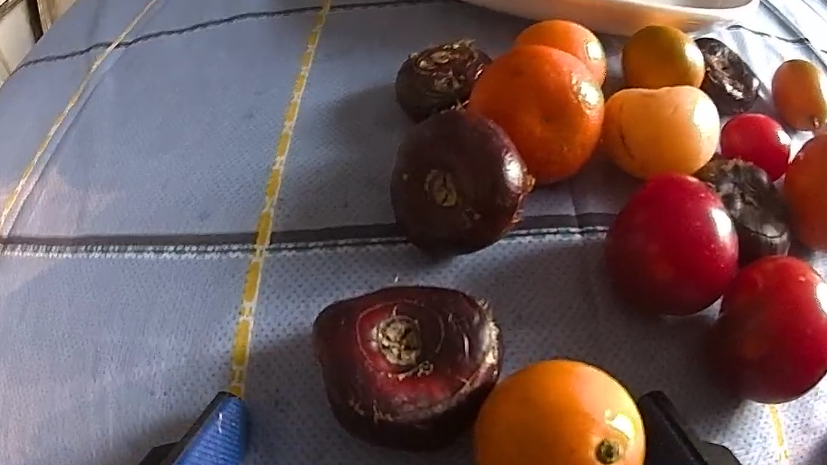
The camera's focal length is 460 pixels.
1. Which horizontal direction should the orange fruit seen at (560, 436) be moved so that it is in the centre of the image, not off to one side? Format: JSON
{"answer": "left"}
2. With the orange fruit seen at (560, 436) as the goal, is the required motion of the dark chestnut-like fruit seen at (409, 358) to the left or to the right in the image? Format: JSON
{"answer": "right"}
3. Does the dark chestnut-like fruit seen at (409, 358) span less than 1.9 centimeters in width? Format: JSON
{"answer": false}
